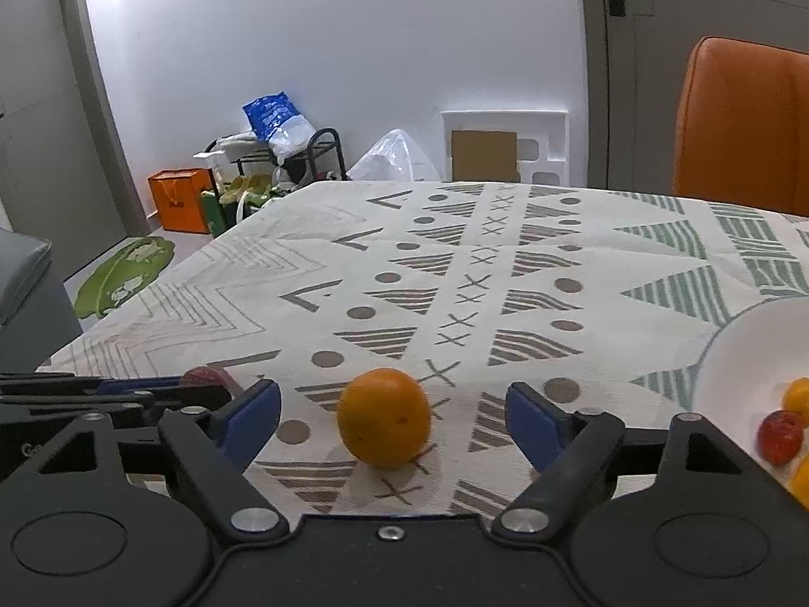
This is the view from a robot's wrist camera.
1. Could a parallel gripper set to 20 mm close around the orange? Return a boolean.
False
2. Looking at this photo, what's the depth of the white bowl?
Roughly 171 mm.
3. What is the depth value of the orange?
Roughly 180 mm.
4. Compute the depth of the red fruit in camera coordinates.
Roughly 204 mm.
